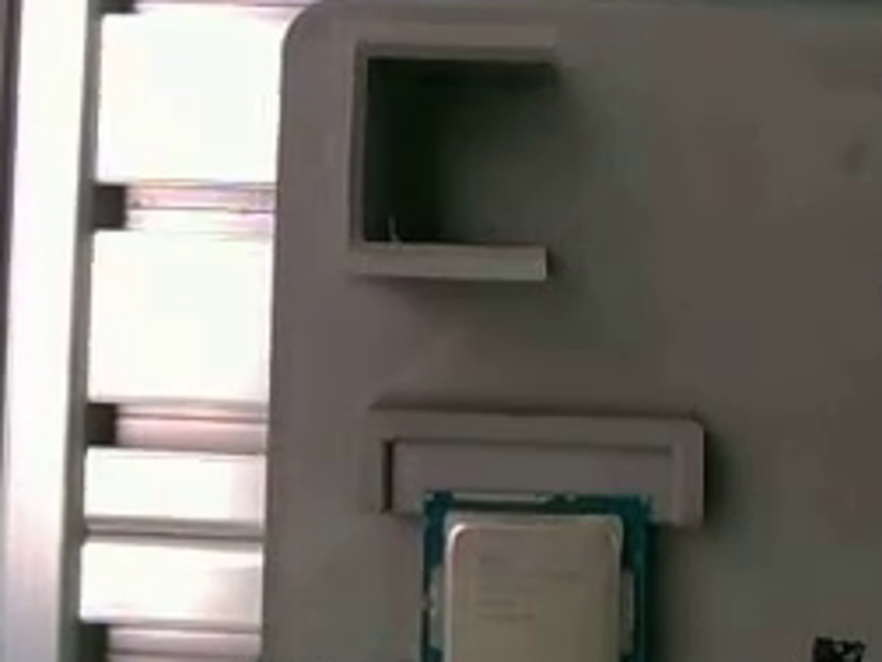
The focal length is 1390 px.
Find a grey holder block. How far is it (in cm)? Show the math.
Pixel: (421, 450)
Edges: (364, 461), (700, 472)
Apparent span = √((700 − 364)² + (472 − 461)²) = 336 px
Real span ≈ 5.6 cm
Distance from the camera = focal length × real span ÷ apparent span = 1390 × 5.6 ÷ 336 = 23.2 cm
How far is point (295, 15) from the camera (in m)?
0.252
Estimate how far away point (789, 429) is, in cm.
24.1
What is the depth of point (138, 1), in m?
0.256
